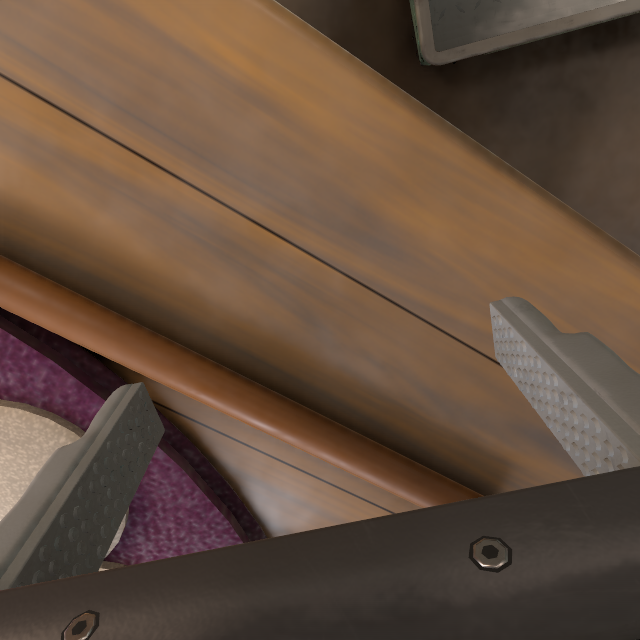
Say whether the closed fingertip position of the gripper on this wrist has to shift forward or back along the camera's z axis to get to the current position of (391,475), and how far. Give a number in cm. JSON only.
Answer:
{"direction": "forward", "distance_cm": 15.8}

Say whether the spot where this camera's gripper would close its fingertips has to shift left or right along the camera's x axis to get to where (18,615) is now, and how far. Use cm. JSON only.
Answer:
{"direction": "left", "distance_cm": 3.9}

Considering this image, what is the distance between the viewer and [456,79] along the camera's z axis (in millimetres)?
914

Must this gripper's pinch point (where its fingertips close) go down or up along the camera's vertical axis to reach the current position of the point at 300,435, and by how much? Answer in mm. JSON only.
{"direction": "down", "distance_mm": 56}

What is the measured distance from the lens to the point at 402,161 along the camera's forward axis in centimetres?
25.7

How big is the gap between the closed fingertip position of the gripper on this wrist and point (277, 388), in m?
0.17

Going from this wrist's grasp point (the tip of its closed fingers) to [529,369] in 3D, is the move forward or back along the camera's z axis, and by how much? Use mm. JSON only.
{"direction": "back", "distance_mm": 31}

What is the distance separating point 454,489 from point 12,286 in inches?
11.81

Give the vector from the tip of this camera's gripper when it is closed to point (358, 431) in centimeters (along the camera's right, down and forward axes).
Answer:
(2.7, 6.1, 17.4)

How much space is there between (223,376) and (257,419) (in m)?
0.03

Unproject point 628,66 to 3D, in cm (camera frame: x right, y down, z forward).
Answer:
(59.3, -48.7, 91.0)

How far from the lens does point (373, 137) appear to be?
0.827ft

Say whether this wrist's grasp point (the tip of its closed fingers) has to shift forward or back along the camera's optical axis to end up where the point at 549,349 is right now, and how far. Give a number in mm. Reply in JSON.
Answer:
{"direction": "back", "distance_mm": 40}

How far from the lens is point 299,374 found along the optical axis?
1.010 ft

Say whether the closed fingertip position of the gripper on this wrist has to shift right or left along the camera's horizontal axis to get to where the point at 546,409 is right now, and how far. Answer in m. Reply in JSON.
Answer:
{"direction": "right", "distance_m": 0.055}

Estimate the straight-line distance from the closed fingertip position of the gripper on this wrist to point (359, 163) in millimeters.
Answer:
147

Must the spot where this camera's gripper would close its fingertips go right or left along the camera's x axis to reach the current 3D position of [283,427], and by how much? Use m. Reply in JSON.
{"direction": "left", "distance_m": 0.022}

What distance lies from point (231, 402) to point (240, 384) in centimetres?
1.2

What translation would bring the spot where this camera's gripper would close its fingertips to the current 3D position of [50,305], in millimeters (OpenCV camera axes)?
(-148, -24, 109)

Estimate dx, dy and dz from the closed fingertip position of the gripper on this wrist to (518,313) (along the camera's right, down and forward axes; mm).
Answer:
(55, -18, -21)
